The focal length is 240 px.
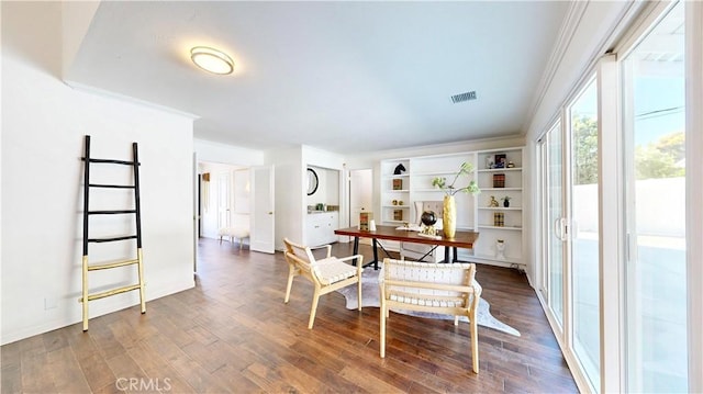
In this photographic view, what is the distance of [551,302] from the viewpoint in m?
2.42

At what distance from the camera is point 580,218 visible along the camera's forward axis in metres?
1.71

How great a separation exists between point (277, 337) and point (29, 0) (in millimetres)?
3516

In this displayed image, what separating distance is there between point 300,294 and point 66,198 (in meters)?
2.48

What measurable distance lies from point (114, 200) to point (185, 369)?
6.58 feet

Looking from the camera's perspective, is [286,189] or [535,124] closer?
[535,124]

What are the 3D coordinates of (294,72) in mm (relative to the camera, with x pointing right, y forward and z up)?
(-480, 2037, 1054)

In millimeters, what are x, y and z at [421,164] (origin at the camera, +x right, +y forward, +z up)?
(1462, 5031, 691)

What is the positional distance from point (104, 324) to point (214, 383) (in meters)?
1.63

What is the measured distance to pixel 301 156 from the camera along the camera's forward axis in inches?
196

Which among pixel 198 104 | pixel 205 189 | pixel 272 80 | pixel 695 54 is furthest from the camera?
pixel 205 189

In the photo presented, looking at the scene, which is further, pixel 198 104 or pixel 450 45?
pixel 198 104

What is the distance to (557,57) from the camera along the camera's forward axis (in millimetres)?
1730

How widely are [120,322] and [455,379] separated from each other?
301 centimetres

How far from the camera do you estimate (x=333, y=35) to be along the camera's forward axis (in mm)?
1557

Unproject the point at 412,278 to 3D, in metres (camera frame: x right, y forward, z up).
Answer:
(0.45, 1.75, -0.59)

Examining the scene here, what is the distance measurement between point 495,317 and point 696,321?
1.96 m

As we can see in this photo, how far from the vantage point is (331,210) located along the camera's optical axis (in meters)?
6.28

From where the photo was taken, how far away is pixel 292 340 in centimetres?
201

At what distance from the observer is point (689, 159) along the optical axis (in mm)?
710

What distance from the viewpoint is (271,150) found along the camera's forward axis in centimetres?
543

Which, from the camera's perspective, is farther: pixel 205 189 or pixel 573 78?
pixel 205 189

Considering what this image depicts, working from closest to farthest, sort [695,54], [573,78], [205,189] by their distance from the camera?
[695,54] → [573,78] → [205,189]
